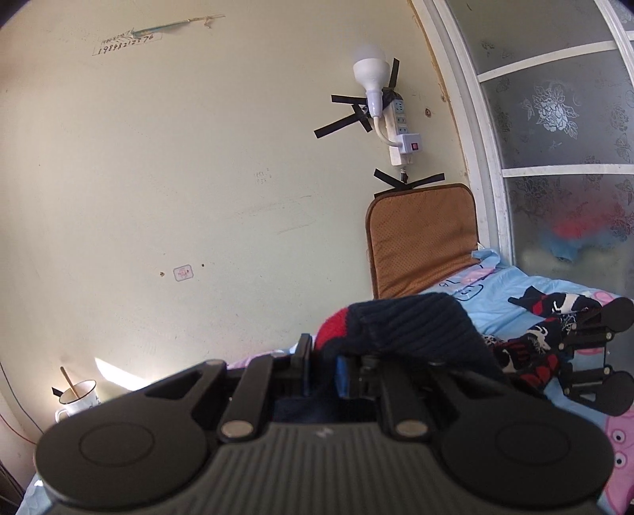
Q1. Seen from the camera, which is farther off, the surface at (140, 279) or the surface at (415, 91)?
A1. The surface at (415, 91).

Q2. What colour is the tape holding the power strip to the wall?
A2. The tape is black.

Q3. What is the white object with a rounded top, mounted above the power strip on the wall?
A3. A light bulb

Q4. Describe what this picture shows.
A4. A black gripper reaches toward a dark knitted item with a red part on a bed with blue patterned bedding, beside a cream wall with a taped-up power strip and a frosted glass panel with a white frame.

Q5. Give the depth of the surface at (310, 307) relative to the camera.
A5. 58.7 centimetres.

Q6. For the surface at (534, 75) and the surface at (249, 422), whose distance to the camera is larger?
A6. The surface at (534, 75).

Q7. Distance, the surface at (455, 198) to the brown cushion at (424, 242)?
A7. 16.7 centimetres.

